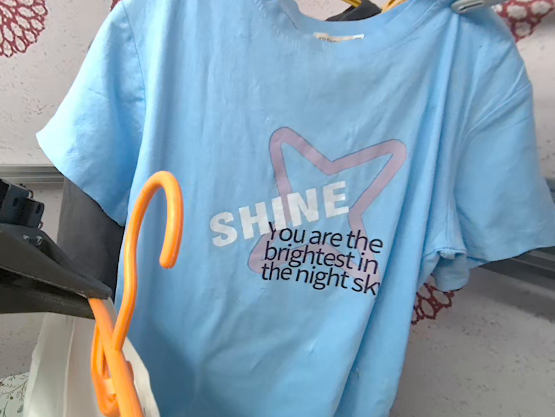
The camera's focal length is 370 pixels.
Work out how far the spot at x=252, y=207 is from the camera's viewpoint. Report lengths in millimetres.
I'd estimate 376 mm.

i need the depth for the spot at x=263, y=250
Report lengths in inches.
15.3 in.

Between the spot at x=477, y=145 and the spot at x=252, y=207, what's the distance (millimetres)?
Estimated: 224 mm.

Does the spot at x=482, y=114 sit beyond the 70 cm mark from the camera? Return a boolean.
false

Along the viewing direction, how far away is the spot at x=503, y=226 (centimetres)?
Somewhere near 44.2 cm.

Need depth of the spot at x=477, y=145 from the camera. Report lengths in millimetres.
432 mm from the camera.

